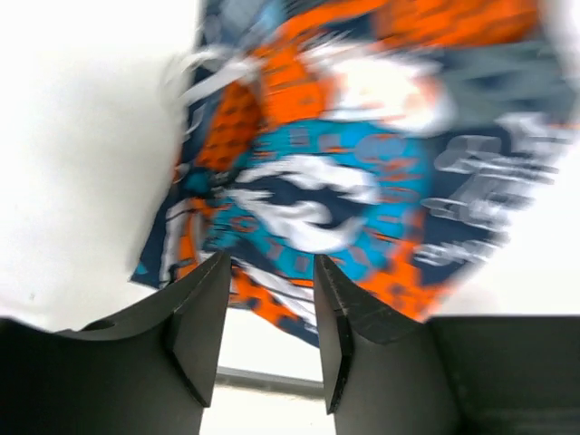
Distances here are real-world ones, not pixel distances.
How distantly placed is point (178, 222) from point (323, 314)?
17.0 centimetres

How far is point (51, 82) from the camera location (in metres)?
0.208

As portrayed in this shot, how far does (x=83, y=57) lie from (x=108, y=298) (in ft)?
0.624

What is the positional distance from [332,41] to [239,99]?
6.3 cm

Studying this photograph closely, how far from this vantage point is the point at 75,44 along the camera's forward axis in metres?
0.200

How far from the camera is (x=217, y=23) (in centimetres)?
20.2

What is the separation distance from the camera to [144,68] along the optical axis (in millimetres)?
213

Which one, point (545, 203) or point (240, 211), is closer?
point (240, 211)

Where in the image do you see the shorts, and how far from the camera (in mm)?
(362, 163), 224 mm

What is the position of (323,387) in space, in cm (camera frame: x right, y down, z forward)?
(4.9, 20.5, 43.5)

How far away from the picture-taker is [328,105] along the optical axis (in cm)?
20.9

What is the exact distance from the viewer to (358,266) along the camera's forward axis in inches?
10.07

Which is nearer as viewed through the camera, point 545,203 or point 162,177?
point 162,177

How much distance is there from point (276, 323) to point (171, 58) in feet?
0.654

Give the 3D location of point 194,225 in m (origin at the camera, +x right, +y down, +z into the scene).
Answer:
(-0.064, 0.003, 0.258)

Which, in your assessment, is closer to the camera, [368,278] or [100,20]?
[100,20]

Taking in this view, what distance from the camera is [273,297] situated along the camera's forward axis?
0.268m

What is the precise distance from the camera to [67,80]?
0.685 feet
